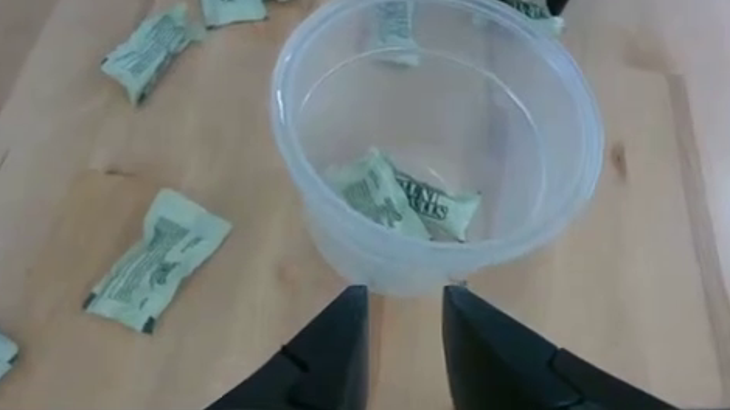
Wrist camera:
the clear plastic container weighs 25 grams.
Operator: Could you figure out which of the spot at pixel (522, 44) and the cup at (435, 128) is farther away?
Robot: the cup at (435, 128)
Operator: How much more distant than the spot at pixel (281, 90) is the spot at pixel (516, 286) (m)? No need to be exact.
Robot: roughly 0.07 m
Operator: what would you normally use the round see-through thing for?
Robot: it's normally used for holding or storing food and other small items.
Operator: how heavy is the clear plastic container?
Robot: the clear plastic container weighs 25 grams.
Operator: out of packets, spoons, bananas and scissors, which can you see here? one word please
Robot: packets
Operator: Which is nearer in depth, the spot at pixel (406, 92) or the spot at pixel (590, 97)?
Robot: the spot at pixel (590, 97)
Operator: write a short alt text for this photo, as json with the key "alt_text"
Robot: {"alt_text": "a black gripper in front of a clear plastic tub with small pale green packets in and around it on a wooden surface"}
